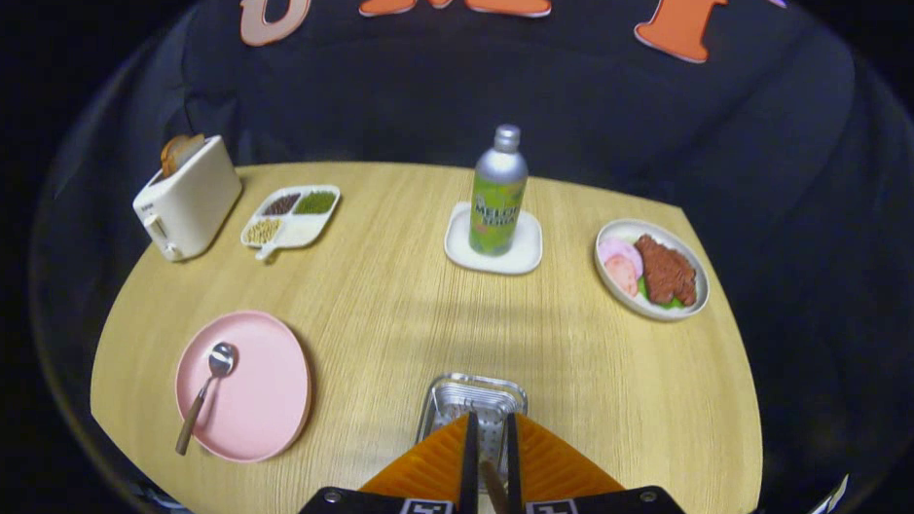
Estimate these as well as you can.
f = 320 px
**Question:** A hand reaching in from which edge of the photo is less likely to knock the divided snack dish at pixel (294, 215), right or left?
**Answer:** Right

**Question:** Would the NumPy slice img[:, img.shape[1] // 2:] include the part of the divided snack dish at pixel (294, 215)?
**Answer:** No

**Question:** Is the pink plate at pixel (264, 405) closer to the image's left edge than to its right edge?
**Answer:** Yes

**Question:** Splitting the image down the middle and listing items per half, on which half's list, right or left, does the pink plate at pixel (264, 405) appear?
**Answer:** Left

